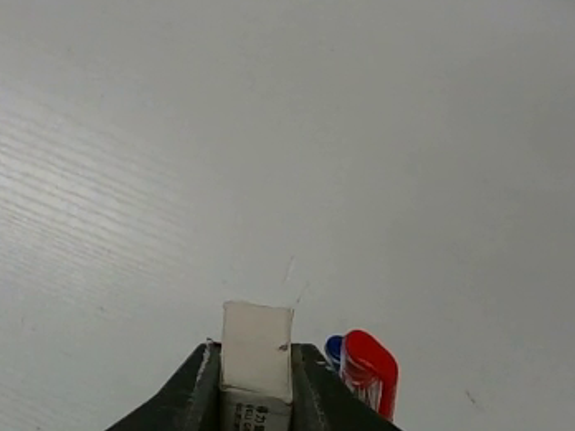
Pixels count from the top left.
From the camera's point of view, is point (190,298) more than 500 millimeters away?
no
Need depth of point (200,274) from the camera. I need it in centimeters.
It's roughly 28.6 centimeters from the lens.
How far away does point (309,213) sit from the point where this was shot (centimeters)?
30.1 centimeters.
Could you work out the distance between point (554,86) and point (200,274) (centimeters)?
Estimated: 20.1 centimeters.
